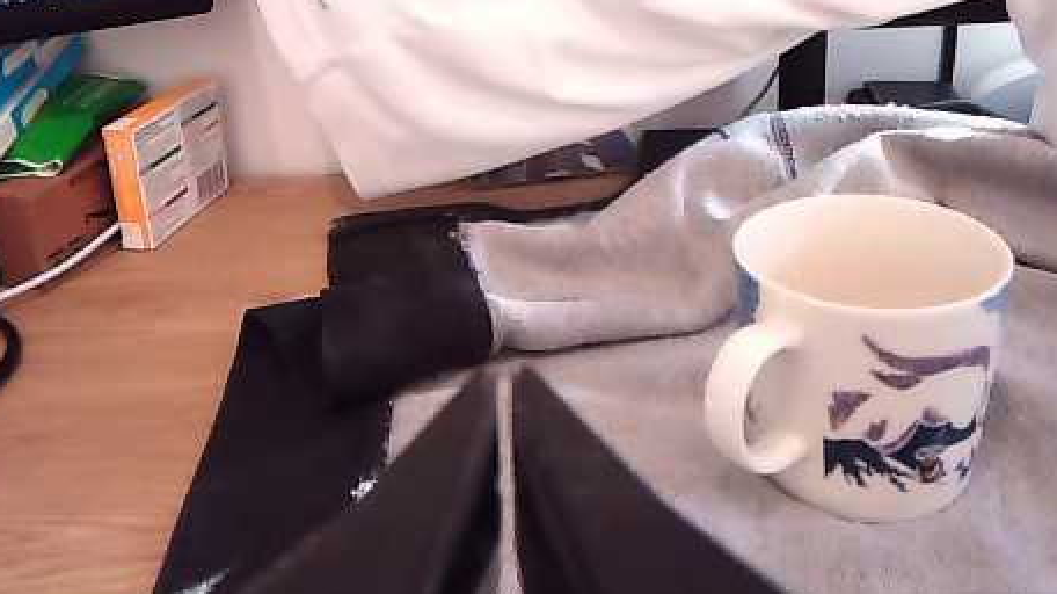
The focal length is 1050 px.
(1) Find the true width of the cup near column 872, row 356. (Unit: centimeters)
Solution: about 7.6 centimeters
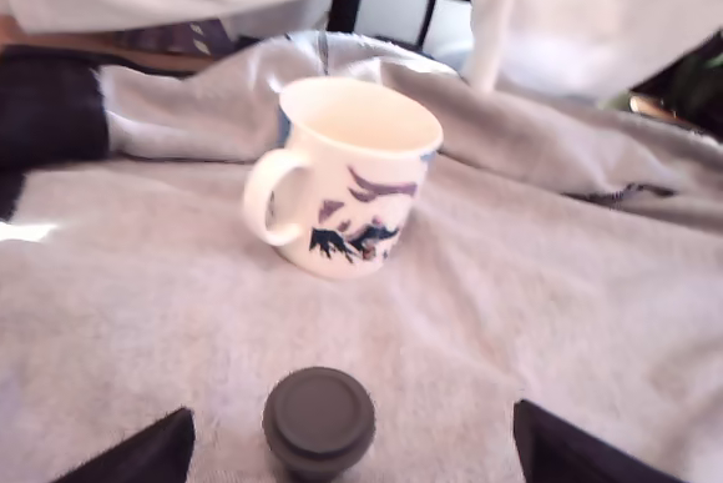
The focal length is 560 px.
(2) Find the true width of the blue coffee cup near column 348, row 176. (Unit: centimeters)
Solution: about 7.0 centimeters
